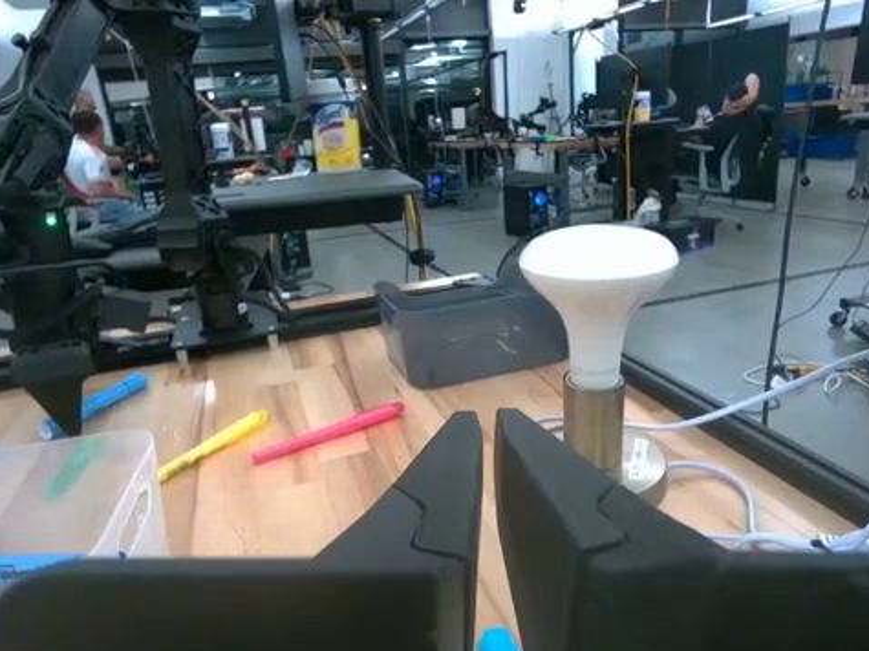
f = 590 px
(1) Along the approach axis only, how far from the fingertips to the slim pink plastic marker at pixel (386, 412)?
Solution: Roughly 37.2 cm.
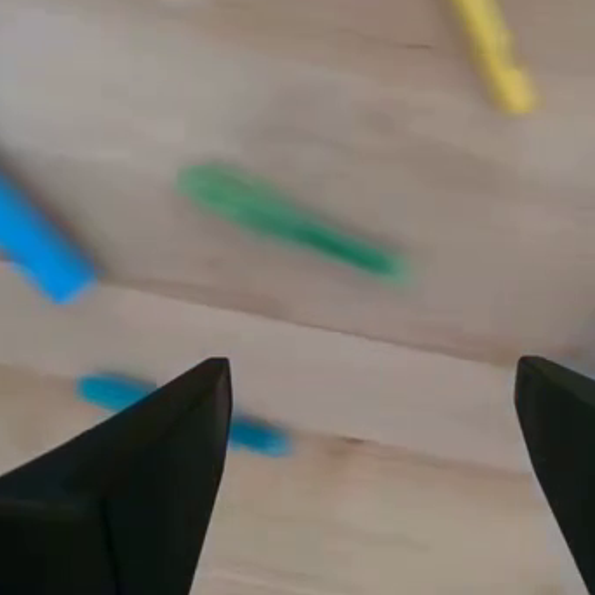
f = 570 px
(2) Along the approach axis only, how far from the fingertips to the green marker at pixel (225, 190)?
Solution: Roughly 10.4 cm.
